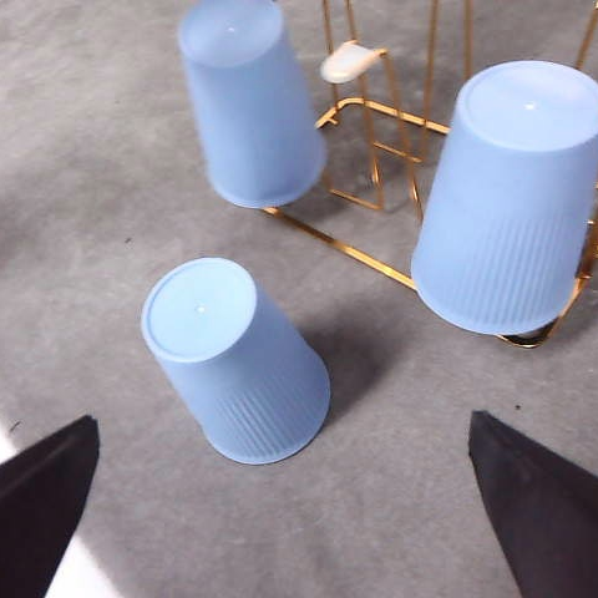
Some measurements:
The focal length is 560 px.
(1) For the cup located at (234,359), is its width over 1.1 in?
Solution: yes
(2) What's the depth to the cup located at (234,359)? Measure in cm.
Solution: 24.6 cm
